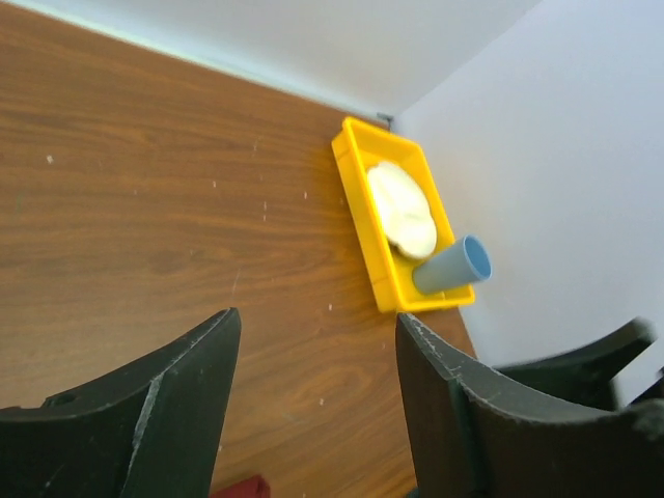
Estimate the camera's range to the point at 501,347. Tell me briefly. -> Depth: 872 mm.
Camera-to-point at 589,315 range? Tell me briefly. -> The camera is 754 mm from the point at 589,315.
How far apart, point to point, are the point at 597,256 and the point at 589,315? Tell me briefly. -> I'd say 112 mm.
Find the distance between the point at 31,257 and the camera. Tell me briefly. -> The camera is 378 mm from the point at 31,257.
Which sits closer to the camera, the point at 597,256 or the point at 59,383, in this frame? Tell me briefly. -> The point at 59,383 is the nearer one.
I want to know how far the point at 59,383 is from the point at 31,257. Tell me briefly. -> Around 121 mm.
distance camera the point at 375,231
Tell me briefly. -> Approximately 687 mm.
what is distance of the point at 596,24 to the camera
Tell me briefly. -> The point at 596,24 sits about 733 mm away.
